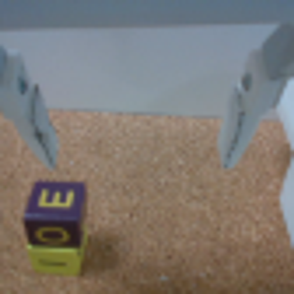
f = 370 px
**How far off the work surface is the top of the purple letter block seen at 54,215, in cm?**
Its top is 6.9 cm up.

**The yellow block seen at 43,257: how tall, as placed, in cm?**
It's 3.5 cm tall.

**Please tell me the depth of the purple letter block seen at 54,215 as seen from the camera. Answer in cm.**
It's 24.0 cm away.

